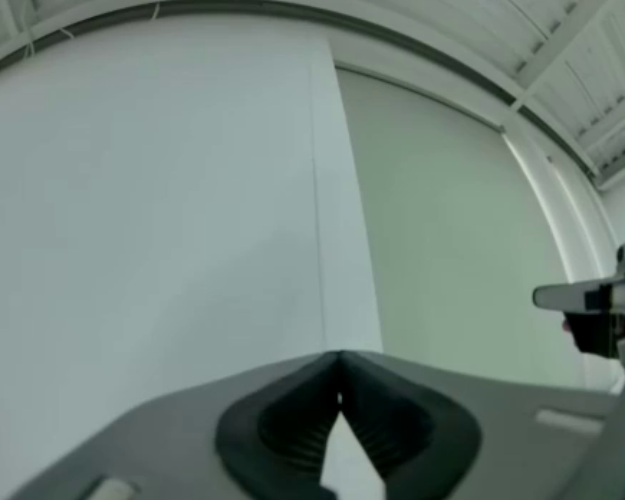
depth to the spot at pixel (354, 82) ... 104.1 cm
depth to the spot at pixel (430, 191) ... 80.9 cm
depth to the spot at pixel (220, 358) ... 31.0 cm
